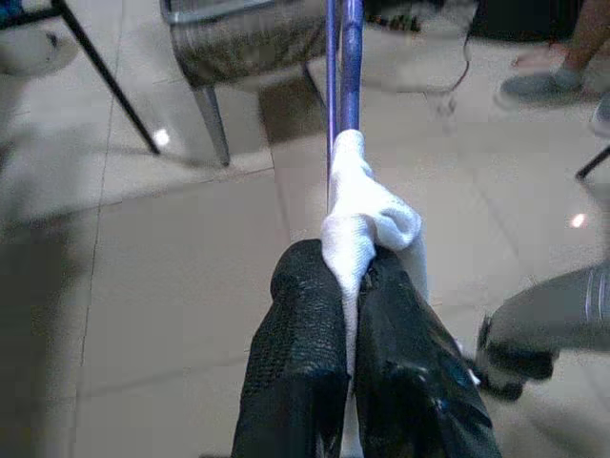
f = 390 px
Is distance camera to the cloth @ (x=367, y=215) smaller than 20 centimetres?
Yes.
Measure pixel (x=497, y=208) to pixel (x=392, y=209), straight line. Use centimeters.
108.2 centimetres.
How far does pixel (x=83, y=217) sit from pixel (x=40, y=360)? Use centimeters.
40.4 centimetres.
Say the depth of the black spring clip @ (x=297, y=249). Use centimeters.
I don't see the black spring clip anywhere in the frame.
